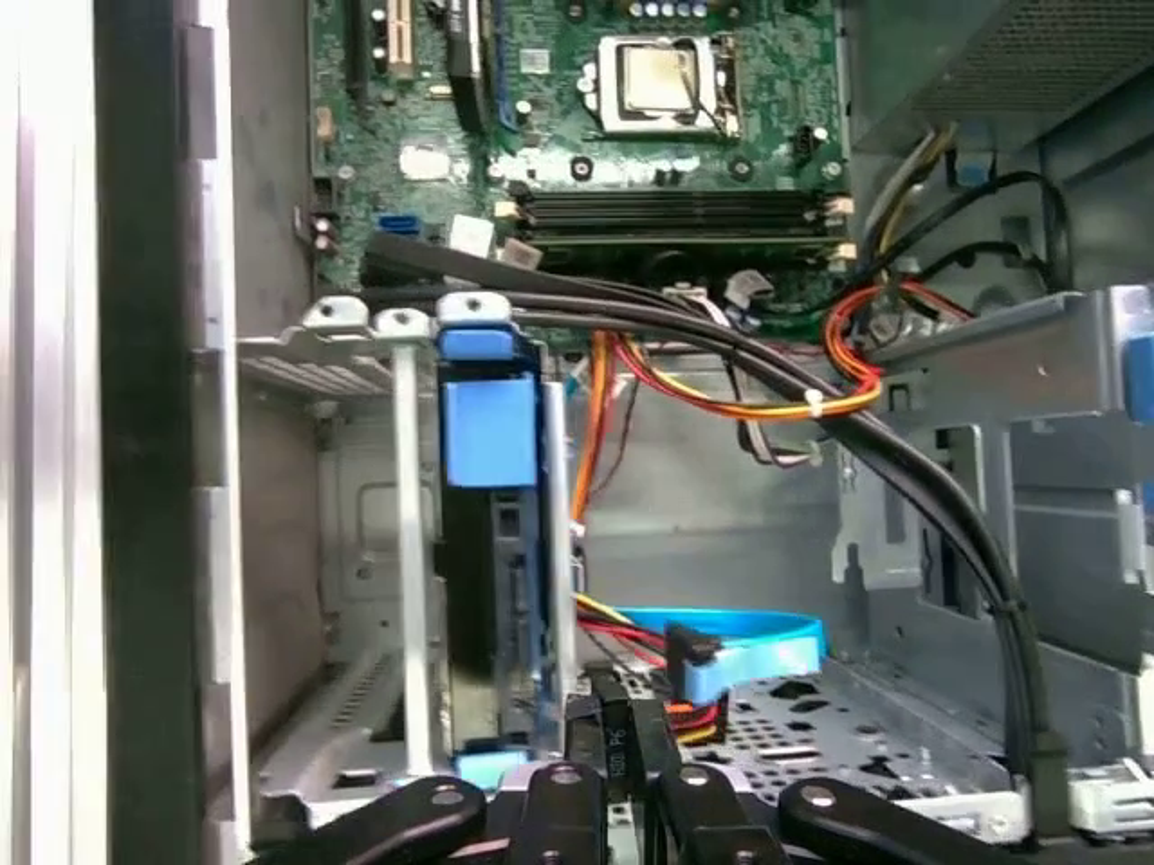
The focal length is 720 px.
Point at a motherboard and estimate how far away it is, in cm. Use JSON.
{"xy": [651, 143], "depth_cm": 32.7}
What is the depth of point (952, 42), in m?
0.265
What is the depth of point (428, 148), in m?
0.319
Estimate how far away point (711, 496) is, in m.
0.341
